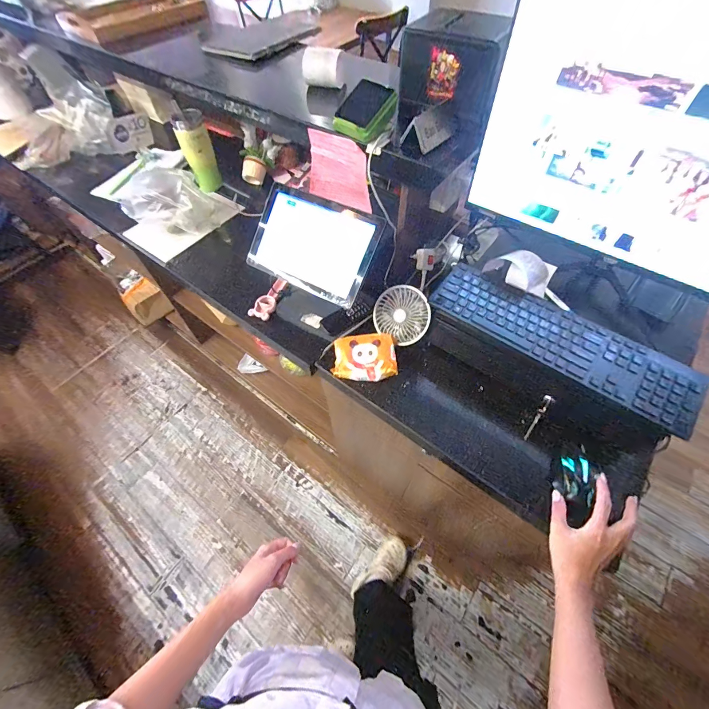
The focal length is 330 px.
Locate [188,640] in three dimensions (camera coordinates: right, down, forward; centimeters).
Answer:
(-20.3, 35.0, 40.9)

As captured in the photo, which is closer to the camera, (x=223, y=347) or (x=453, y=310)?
(x=453, y=310)

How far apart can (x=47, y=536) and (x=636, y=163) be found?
1.854 metres

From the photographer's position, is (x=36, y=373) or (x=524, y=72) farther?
(x=36, y=373)

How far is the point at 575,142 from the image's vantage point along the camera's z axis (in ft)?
1.529

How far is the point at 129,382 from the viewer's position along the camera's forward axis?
5.292ft

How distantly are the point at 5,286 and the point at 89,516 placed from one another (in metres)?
1.572

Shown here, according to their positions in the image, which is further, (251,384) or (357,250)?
(251,384)

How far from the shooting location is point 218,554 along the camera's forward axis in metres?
1.245

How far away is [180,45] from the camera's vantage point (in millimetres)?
1220

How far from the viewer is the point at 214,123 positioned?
0.960 metres

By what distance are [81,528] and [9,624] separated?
0.294m

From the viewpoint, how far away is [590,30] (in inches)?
15.11

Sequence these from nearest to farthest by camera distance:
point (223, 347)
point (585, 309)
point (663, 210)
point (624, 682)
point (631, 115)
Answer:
1. point (631, 115)
2. point (663, 210)
3. point (585, 309)
4. point (624, 682)
5. point (223, 347)

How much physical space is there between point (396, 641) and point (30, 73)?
8.355 ft

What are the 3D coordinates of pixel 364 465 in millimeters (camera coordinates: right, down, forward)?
(42, 446, 1347)

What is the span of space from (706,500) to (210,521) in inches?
73.88

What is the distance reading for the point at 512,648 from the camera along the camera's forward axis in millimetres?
1073

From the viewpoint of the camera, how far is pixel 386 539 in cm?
122.5

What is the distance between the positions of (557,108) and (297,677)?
819 millimetres

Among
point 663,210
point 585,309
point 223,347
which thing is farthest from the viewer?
point 223,347

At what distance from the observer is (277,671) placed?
460mm

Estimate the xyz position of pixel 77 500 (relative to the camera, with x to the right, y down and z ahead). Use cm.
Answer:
(-106.9, 56.4, 128.8)
